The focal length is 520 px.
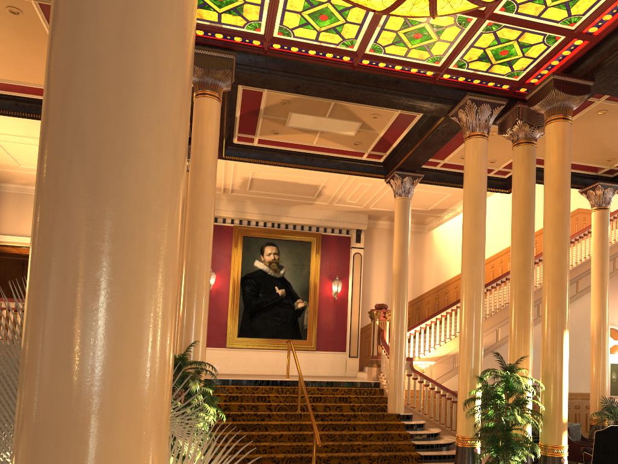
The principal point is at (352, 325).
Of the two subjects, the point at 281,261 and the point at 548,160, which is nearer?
the point at 548,160

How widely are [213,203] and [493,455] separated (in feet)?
17.0

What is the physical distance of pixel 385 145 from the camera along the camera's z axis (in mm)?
10331

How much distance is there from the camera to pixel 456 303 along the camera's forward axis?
12.5 m

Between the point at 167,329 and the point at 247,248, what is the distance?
13975 mm

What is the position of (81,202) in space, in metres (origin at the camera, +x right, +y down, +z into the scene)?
(-0.62, -0.28, 1.20)

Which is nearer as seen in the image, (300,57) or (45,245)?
(45,245)

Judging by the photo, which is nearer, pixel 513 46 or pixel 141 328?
pixel 141 328

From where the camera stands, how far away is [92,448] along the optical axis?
3.84 ft

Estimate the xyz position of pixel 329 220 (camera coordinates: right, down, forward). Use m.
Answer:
(-0.65, -3.03, 15.19)

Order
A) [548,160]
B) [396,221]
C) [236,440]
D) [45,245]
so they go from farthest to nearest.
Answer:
[396,221] > [236,440] > [548,160] > [45,245]

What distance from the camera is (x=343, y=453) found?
925 centimetres

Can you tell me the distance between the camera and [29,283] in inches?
48.8

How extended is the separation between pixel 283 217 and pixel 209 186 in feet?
26.7

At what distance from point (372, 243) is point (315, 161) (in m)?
5.48

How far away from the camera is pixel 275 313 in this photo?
15.0 meters

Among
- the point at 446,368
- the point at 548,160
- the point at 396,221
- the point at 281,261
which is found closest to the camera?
the point at 548,160

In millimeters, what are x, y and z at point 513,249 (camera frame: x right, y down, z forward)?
(2480, -1155, 8007)

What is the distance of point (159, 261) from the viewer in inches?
50.7

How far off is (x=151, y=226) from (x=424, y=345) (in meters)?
13.5

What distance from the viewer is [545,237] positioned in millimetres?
7244

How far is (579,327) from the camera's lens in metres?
13.4

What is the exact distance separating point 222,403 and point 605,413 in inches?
300
